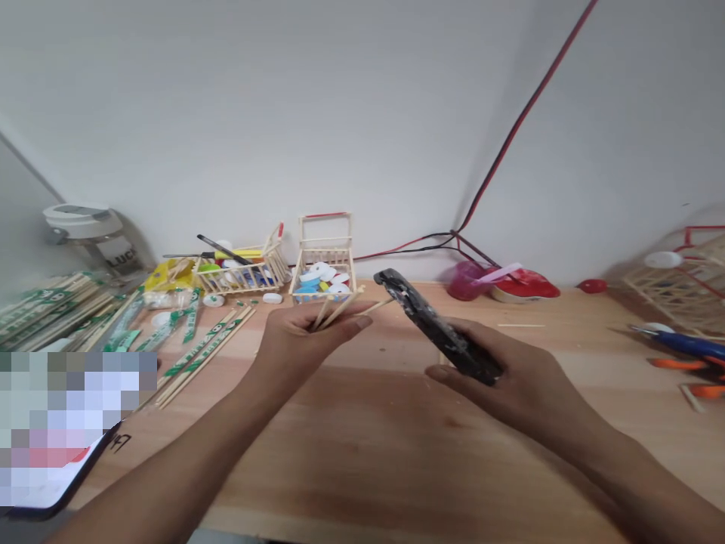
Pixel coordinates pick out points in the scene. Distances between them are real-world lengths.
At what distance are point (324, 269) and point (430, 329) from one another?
0.214 metres

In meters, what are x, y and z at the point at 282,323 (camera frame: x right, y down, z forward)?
(-0.068, 0.058, 0.192)

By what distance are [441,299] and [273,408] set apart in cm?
35.6

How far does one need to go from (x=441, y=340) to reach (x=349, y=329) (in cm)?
7.3

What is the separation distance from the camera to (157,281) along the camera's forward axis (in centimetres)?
34.5

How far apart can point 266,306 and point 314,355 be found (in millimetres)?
220

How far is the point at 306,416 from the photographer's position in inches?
9.67

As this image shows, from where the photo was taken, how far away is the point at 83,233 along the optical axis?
0.885 ft

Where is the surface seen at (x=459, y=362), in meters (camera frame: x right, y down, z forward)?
(0.075, 0.096, 0.213)

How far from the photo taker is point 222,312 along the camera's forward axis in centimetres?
35.4

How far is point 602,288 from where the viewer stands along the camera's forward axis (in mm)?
511

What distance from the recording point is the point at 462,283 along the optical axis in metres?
0.439

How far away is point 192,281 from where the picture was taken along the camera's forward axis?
35.2cm

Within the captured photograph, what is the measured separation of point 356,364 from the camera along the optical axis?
1.040 ft

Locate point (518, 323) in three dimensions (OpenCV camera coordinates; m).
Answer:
(0.229, 0.103, 0.426)

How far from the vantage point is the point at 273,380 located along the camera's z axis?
172 mm

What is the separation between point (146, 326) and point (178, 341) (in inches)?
2.70
